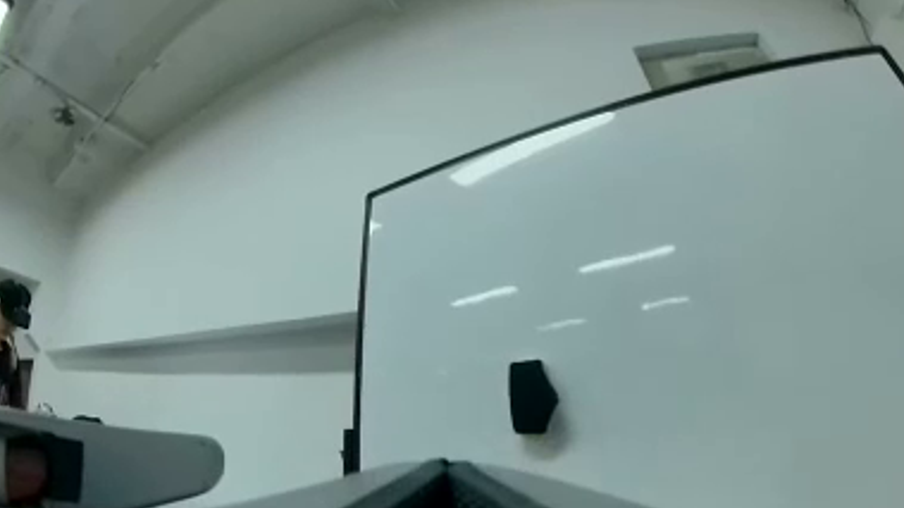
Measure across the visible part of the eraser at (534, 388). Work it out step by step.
Real span ≈ 11.2 cm
Endpoints: (534, 361), (534, 435)
Span in the image = 435 - 361 = 74 px
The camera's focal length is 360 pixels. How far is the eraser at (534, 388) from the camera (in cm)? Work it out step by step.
Distance = focal length * real span / span in the image = 360 * 11.2 / 74 = 54.5 cm
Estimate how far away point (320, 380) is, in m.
1.189
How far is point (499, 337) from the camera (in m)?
0.615
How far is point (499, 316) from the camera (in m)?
0.627
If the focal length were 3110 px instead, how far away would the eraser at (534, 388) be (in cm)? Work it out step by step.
Distance = focal length * real span / span in the image = 3110 * 11.2 / 74 = 470.7 cm
